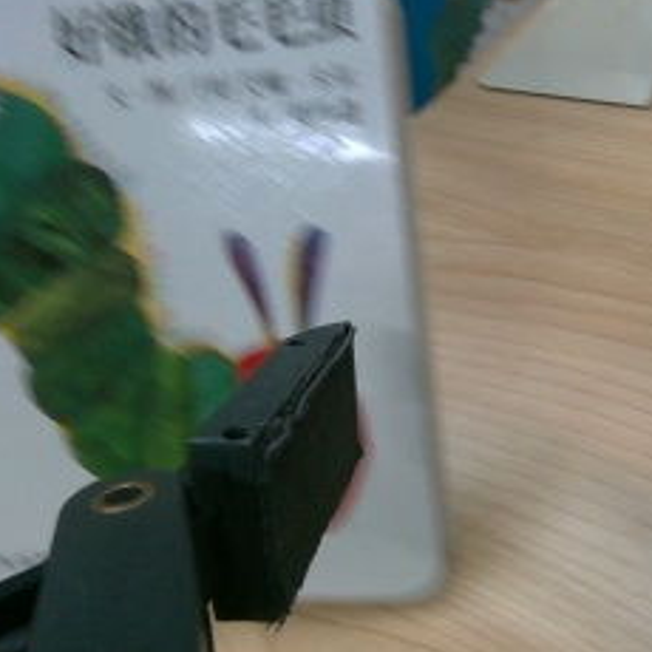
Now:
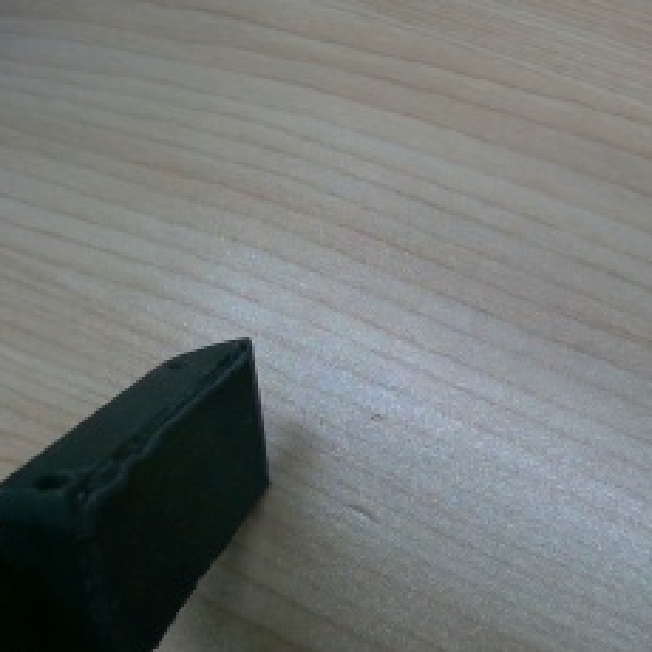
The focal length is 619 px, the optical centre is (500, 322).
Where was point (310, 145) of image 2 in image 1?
[610, 387]
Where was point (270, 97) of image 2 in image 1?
[572, 347]
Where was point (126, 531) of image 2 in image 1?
on the gripper
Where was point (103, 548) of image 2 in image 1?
on the gripper
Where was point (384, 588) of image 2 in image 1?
out of view
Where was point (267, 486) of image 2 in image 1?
on the gripper
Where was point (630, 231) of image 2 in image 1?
out of view
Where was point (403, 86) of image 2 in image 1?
out of view
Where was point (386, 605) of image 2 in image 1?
out of view
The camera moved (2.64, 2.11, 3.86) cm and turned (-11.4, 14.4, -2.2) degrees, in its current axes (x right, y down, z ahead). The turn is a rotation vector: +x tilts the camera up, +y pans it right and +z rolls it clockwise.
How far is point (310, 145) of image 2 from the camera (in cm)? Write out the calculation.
Same point in image 1: (610, 387)
Lens distortion: small
Corrected for the turn = (610, 387) rotated by (11.4, -14.4, 2.2) degrees = (453, 264)
Shift in x = 453 - 310 = 143 px
Pixels from centre = 453 - 500 = -47 px
Depth = (focal length * move right - pixels from centre * move ahead) / shift = (619 * 2.64 - (-47) * 3.86) / 143 = (1634.16 - (-181.42)) / 143 = 1815.58 / 143 = 12.7 cm
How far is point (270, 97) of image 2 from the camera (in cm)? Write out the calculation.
Same point in image 1: (572, 347)
Lens distortion: small
Corrected for the turn = (572, 347) rotated by (11.4, -14.4, 2.2) degrees = (416, 222)
Shift in x = 416 - 270 = 146 px
Pixels from centre = 416 - 500 = -84 px
Depth = (focal length * move right - pixels from centre * move ahead) / shift = (619 * 2.64 - (-84) * 3.86) / 146 = (1634.16 - (-324.24)) / 146 = 1958.4 / 146 = 13.4 cm
